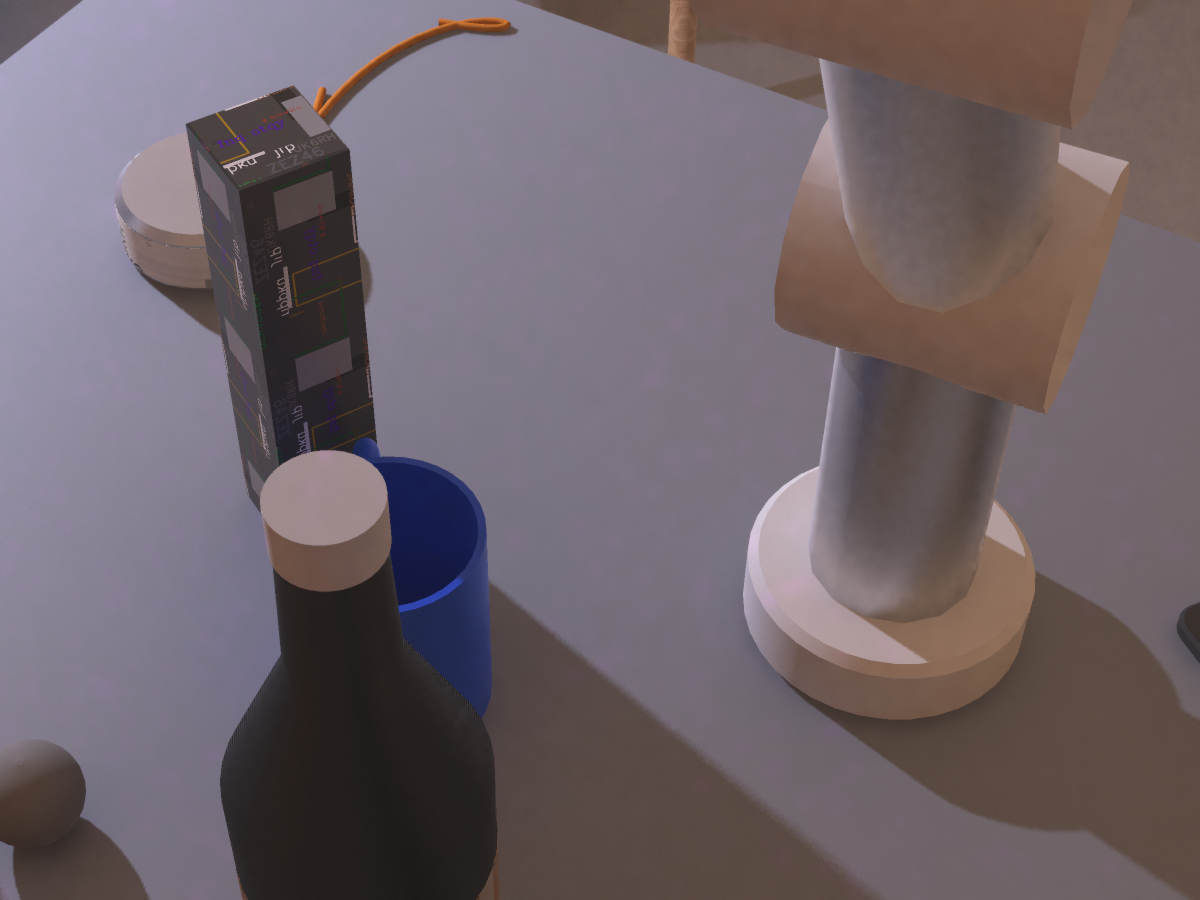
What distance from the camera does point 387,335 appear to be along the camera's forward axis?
3.115 feet

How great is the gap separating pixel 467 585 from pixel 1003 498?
0.892 feet

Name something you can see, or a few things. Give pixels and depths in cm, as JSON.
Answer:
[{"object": "box", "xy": [284, 279], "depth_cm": 74.8}, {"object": "ball", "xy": [38, 793], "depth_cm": 73.6}]

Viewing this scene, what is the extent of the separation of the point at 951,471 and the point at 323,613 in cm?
31.1

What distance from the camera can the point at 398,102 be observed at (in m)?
1.07

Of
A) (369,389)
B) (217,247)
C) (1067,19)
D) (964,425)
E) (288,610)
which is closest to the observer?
(1067,19)

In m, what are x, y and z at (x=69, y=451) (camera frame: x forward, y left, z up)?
(0.897, 0.233, -0.001)

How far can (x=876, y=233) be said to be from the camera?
2.048 feet

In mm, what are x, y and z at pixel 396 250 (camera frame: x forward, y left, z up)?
(989, 99, 97)

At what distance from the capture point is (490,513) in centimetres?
87.7

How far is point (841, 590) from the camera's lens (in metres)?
0.80

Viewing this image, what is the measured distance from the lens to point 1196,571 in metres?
0.86

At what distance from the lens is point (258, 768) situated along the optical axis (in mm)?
539

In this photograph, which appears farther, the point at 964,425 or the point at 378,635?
the point at 964,425

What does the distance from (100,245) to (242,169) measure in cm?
29.7

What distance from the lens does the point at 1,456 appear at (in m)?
0.89

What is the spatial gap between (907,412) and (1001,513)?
141 millimetres

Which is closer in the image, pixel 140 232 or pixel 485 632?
pixel 485 632
